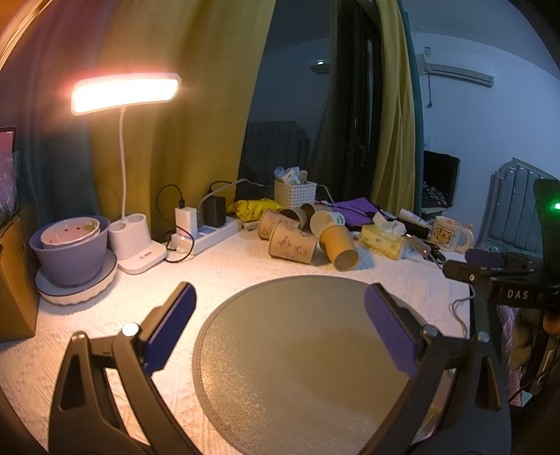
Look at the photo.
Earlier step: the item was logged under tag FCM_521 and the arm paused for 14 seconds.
Input: How far away does the round grey mat at (300, 363) sit from the point where this was shot?
Output: about 7.7 inches
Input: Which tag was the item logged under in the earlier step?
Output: The item was logged under tag FCM_521.
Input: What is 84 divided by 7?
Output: 84 divided by 7 is 12.
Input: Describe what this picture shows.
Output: A gripper's two open fingers reach over a white table with a round grey mat, several brown paper cups, a lit desk lamp and a plant pot, with curtains and a dark window behind.
Input: How far does the printed brown cup at (292, 242) lie from the point of view of this shot?
Output: about 15.6 inches
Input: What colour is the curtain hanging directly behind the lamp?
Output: Mustard yellow
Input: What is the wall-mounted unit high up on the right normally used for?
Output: Cooling a room
